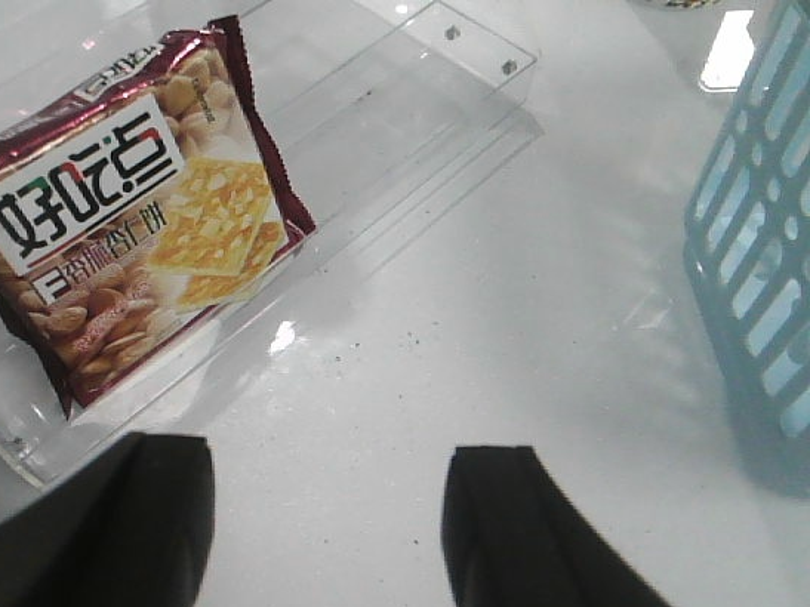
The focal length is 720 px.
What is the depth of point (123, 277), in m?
0.305
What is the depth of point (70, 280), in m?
0.288
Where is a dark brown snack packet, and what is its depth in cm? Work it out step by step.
Position in the image: (136, 208)
Edges: (59, 98), (201, 322)
Size in the image = sqrt((201 - 59)^2 + (322 - 98)^2) = 265 px
Physical size ≈ 11.6 cm
Distance from the camera = focal length * physical size / size in the image = 720 * 11.6 / 265 = 31.5 cm
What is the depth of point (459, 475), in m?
0.106
